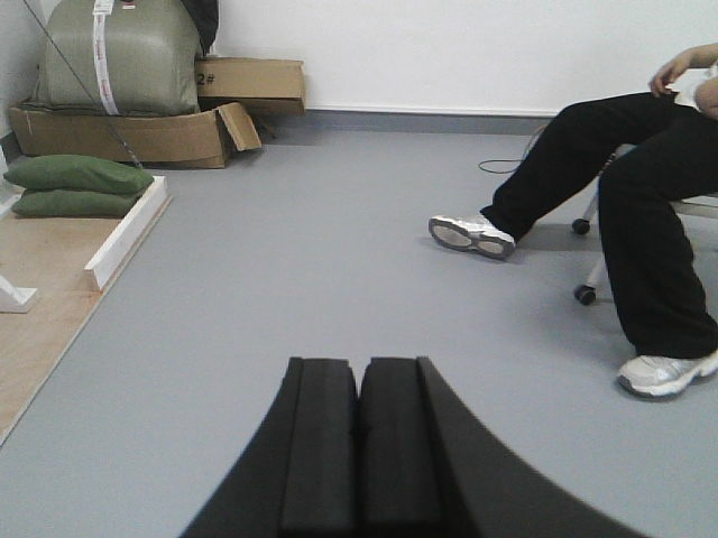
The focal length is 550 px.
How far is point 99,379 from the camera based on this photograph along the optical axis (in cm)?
136.8

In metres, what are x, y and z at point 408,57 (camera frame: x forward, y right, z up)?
(2.752, 0.247, 0.954)

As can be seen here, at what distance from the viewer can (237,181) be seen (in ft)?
7.808

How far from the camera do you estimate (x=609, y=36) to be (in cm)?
266.1

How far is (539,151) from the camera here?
5.762 feet

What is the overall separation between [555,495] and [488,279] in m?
1.748

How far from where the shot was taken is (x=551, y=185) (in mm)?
1751

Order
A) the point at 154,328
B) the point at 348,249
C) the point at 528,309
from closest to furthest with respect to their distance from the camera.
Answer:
the point at 154,328, the point at 528,309, the point at 348,249

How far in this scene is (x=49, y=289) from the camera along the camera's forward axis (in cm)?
164.8

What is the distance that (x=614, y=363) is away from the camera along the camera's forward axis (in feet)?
4.825

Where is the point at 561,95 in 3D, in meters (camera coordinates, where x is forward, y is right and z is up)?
(2.833, 1.023, 0.786)

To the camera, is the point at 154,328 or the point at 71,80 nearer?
the point at 154,328

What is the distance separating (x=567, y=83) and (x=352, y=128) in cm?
109.6

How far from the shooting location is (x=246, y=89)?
2543 mm

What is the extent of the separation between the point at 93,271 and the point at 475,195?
1.456 metres

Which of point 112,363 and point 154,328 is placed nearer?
point 112,363

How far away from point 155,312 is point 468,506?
1.638 metres

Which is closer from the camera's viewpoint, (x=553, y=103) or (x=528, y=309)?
(x=528, y=309)

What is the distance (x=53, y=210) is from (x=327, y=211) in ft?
3.203

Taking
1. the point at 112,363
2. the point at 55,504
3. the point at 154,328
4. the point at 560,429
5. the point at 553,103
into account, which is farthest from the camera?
the point at 553,103

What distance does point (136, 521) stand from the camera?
105.4cm

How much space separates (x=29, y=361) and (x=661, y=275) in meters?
1.547

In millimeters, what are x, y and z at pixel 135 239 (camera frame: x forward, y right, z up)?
(1880, -749, 40)
